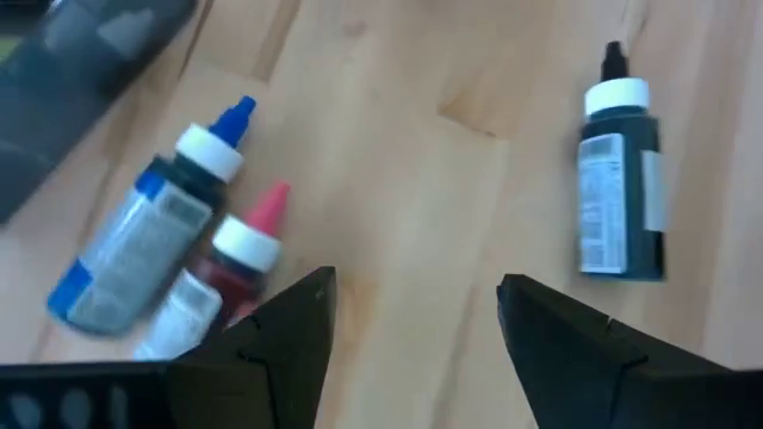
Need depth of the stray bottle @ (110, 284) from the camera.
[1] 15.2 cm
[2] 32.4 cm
1
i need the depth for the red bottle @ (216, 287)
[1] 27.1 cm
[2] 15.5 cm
2
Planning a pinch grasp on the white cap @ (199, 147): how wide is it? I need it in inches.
0.6 in
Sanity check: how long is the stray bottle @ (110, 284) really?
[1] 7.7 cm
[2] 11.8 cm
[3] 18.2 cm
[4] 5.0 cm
2
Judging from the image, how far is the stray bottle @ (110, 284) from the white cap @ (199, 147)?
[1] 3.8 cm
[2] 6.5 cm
2
